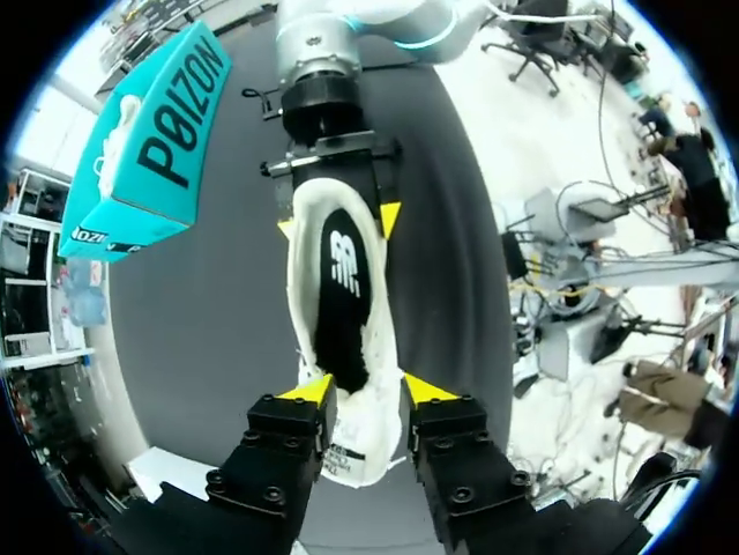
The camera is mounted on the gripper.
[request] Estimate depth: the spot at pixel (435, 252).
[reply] 26.7 cm
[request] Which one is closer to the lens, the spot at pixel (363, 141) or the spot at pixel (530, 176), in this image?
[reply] the spot at pixel (363, 141)
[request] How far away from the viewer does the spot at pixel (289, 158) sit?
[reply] 22.2 cm
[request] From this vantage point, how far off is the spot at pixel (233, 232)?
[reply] 27.7 cm
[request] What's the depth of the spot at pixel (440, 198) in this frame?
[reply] 27.0 cm
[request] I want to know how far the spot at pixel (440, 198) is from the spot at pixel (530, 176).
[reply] 120.0 cm
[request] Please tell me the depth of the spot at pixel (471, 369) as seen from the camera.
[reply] 26.1 cm
